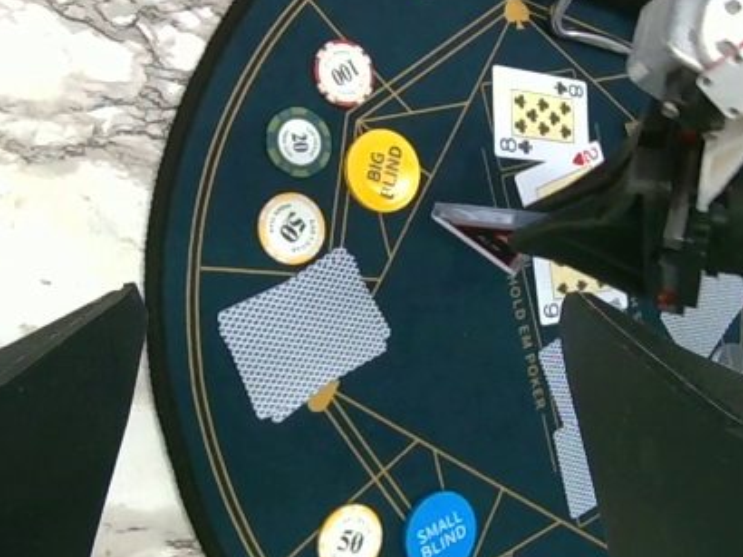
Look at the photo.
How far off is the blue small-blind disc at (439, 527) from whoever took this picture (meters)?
0.428 meters
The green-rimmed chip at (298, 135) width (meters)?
0.038 meters
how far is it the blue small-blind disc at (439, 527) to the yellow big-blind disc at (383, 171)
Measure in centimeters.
21.7 centimeters
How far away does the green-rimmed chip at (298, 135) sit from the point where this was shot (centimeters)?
40.5 centimeters
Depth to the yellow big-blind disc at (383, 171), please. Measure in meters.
0.429 meters
